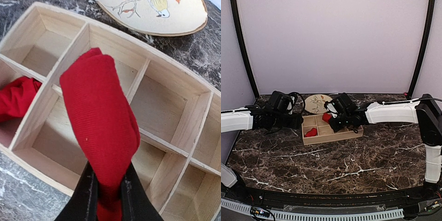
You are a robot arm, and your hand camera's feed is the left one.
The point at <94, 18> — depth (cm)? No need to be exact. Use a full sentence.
Looking through the camera, the point at <94, 18> is about 21 centimetres away.
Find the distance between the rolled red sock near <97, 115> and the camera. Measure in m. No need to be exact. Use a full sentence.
Seen from the camera, the rolled red sock near <97, 115> lies at a depth of 0.06 metres.
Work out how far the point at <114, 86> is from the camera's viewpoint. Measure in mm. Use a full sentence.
In camera coordinates, the point at <114, 86> has a depth of 65 millimetres.
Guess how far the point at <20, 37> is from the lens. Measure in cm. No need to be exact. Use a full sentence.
The range from the camera to the point at <20, 37> is 15 centimetres.
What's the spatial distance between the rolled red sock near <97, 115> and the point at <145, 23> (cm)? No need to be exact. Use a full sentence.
A string stretched from the rolled red sock near <97, 115> to the point at <145, 23> would measure 19 centimetres.
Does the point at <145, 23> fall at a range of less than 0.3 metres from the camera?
yes
